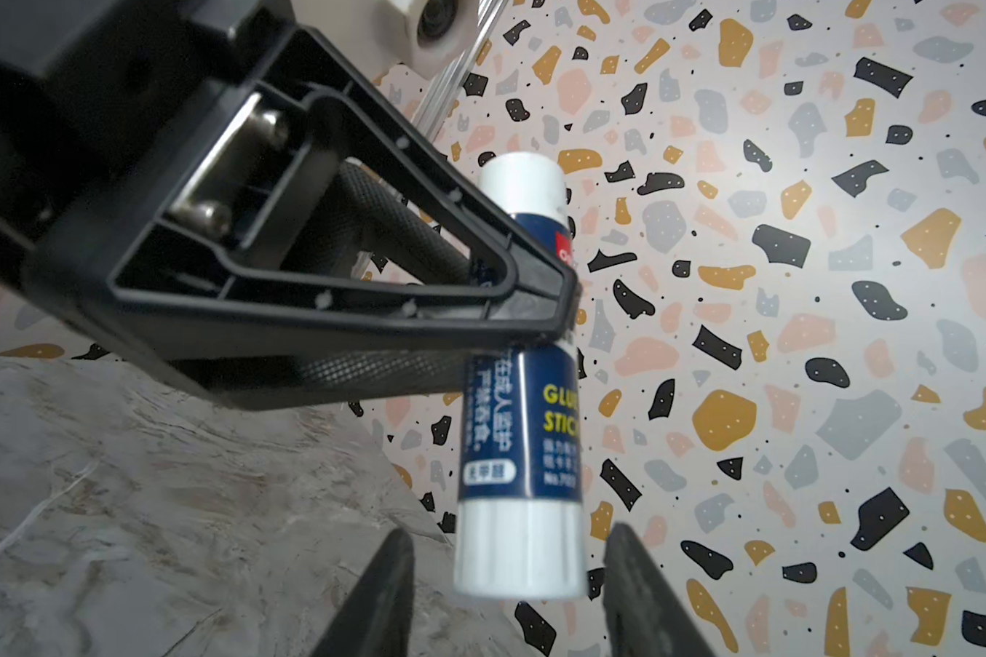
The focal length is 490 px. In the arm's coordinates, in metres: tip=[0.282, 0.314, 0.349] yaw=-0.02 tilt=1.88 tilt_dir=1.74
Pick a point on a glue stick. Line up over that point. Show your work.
Glue stick: at (522, 428)
Spot straight below the gripper: (505, 551)
Gap right in the image ≈ -0.008 m, after correcting for the viewing angle (in raw pixels, the point is right of the landing spot)
Gap up in the image ≈ 0.001 m
Image right, in the arm's axes = (cos(yaw), sin(yaw)) = (cos(-0.02), sin(-0.02)) = (1.000, -0.020)
Image up, in the arm's axes = (-sin(yaw), cos(yaw)) = (0.020, 1.000)
Move = gap right * image right + gap up * image up = -0.008 * (1.000, -0.020) + 0.001 * (0.020, 1.000) = (-0.008, 0.001) m
New position = tip + move = (0.282, 0.314) + (-0.008, 0.001) = (0.274, 0.315) m
Distance to move = sqrt((-0.008)^2 + 0.001^2) = 0.008 m
Lined up before moving (within 0.02 m)? 0.008 < 0.02, so yes
